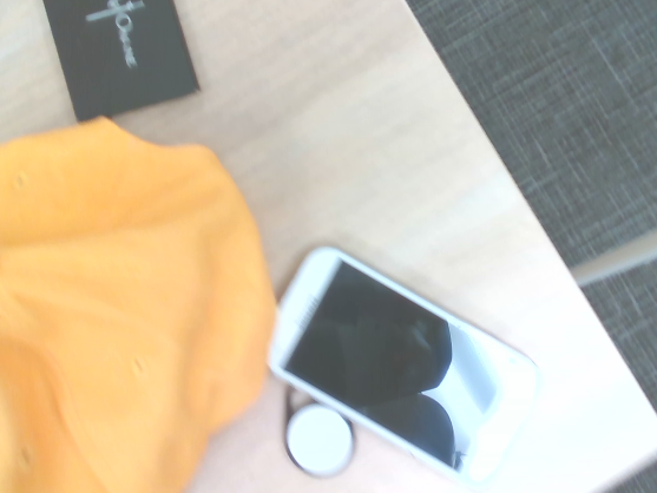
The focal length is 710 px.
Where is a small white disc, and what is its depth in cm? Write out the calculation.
Position in the image: (319, 442)
Edge pixels: (287, 440), (353, 440)
Apparent size = 353 - 287 = 66 px
Physical size ≈ 3.2 cm
Depth = focal length · physical size / apparent size = 710 · 3.2 / 66 = 34.4 cm
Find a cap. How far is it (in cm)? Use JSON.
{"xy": [107, 316], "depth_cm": 26.8}
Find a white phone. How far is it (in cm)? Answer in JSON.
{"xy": [403, 362], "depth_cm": 34.9}
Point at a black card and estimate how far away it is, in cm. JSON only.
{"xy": [107, 22], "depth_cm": 35.0}
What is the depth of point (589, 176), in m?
1.075
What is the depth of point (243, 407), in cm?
32.3
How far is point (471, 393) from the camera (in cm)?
34.9
